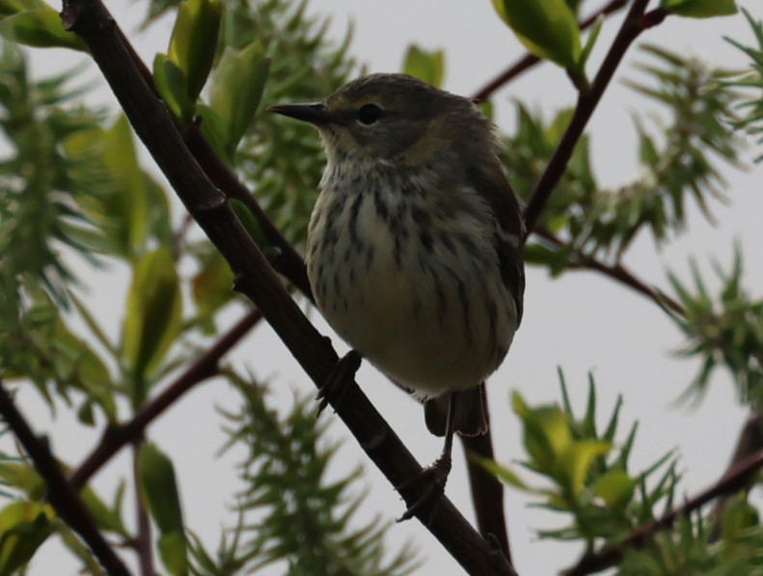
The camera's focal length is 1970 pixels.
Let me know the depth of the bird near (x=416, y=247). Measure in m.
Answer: Maybe 0.354 m.
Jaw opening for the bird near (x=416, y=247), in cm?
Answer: roughly 4.1 cm
